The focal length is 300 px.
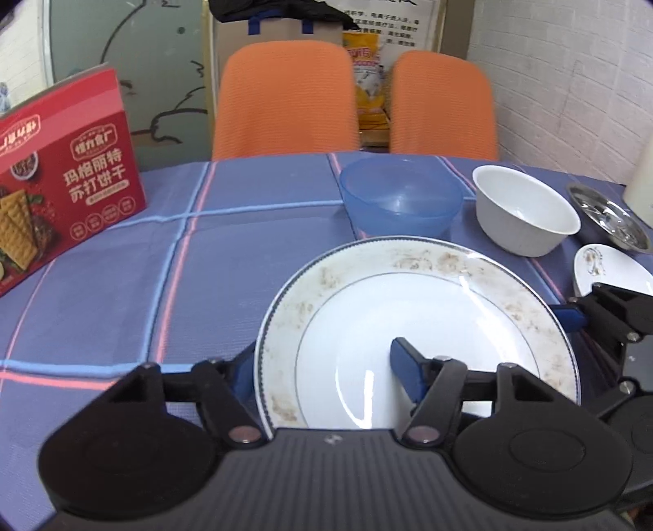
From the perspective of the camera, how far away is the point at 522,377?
0.271 ft

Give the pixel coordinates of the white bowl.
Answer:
(527, 213)

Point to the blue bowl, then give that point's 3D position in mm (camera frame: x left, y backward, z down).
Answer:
[401, 195], at (-62, -279, -72)

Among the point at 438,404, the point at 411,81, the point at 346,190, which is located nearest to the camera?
the point at 438,404

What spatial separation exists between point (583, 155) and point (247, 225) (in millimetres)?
888

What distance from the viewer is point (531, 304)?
17.1 cm

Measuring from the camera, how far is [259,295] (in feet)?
0.639

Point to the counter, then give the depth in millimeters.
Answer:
(122, 286), 189 millimeters

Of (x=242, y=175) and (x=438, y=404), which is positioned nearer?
(x=438, y=404)

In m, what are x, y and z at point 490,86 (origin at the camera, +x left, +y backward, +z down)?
(-0.484, -0.739, -0.584)

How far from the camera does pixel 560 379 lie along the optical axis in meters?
0.131

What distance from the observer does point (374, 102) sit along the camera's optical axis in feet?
3.336

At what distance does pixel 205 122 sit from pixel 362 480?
4.538 ft

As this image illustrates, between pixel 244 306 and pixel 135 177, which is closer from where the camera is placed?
pixel 244 306

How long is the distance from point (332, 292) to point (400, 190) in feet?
0.481

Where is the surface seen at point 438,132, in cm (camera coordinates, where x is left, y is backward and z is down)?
(-29.3, -77.5, -39.8)

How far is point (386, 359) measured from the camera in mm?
160

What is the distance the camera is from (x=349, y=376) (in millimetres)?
152

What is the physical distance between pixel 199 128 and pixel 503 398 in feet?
4.566

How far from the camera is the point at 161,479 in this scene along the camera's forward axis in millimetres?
40

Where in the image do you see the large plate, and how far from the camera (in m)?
(428, 326), 0.177 m
